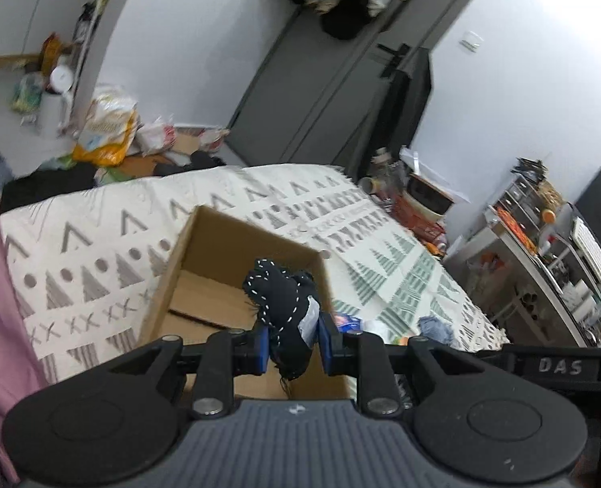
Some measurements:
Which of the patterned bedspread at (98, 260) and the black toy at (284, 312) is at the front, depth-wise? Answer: The black toy, I think.
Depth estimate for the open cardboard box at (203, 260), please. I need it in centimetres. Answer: 33.7 centimetres from the camera.
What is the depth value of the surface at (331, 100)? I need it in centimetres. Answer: It's roughly 134.8 centimetres from the lens.
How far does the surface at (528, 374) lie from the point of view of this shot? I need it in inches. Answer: Around 3.4 inches.
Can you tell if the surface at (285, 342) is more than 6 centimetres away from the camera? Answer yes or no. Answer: Yes
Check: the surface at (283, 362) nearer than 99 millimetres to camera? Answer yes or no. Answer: No
